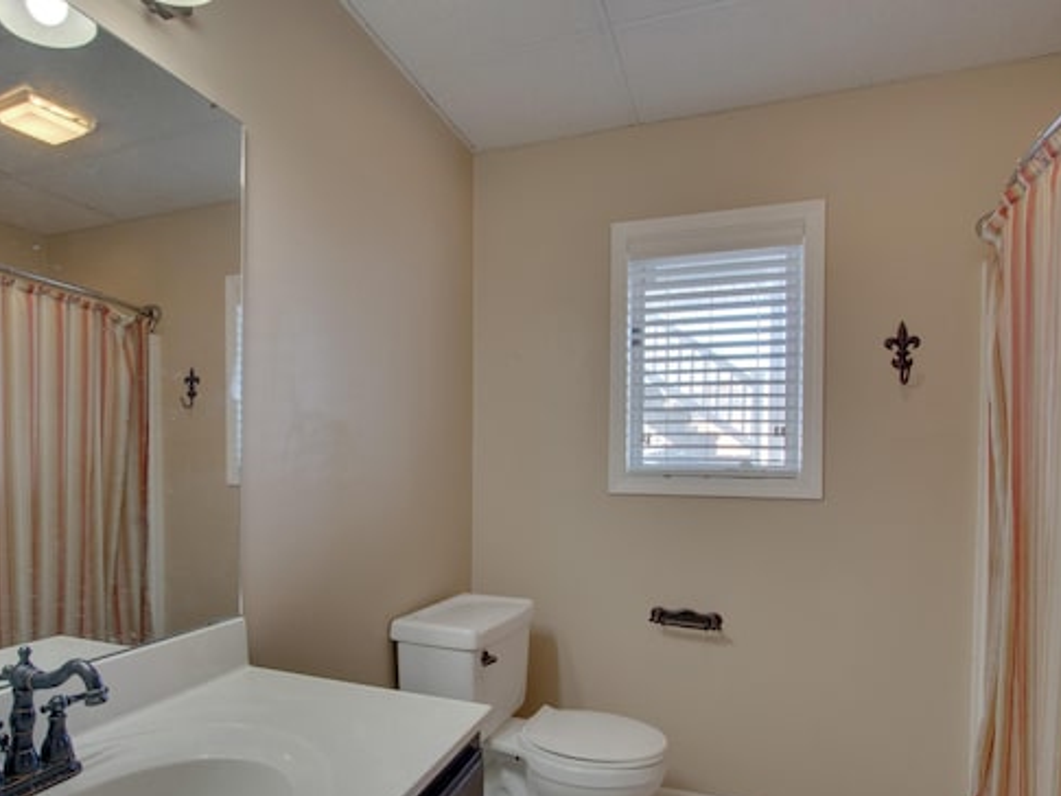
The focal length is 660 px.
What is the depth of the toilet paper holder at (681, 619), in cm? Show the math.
Edge pixels: (649, 614), (723, 623)
Physical size: about 25.4 cm
Size in the image = sqrt((723 - 649)^2 + (623 - 614)^2) = 75 px
Depth = focal length * physical size / size in the image = 660 * 25.4 / 75 = 223.5 cm
